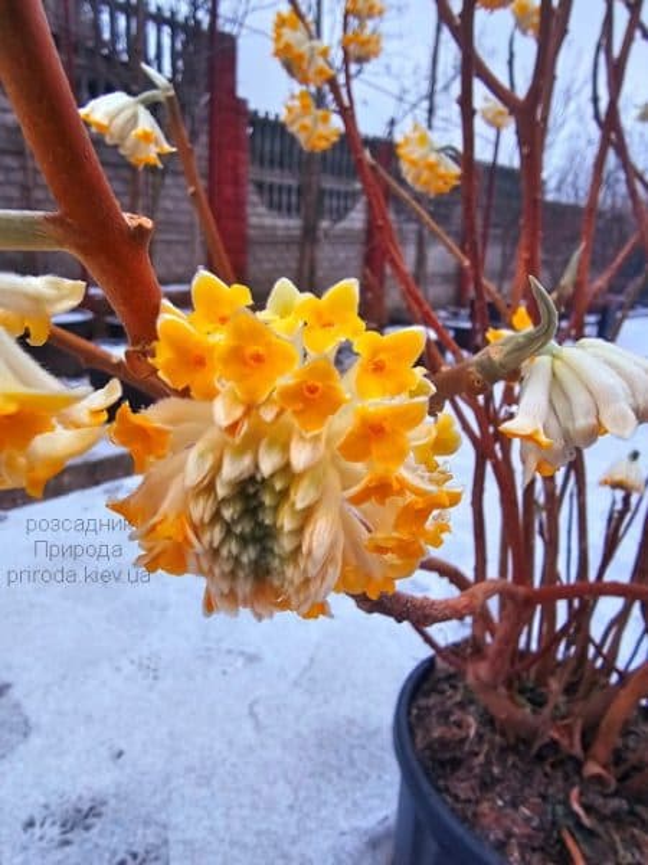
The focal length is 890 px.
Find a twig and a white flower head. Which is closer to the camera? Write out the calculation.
Twig: pixel (198, 192), depth: about 39.1 cm
White flower head: pixel (128, 126), depth: about 43.6 cm
Depths: 39.1 < 43.6
Answer: twig
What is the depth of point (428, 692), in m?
0.52
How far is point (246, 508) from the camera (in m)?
0.23
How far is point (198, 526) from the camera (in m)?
0.23
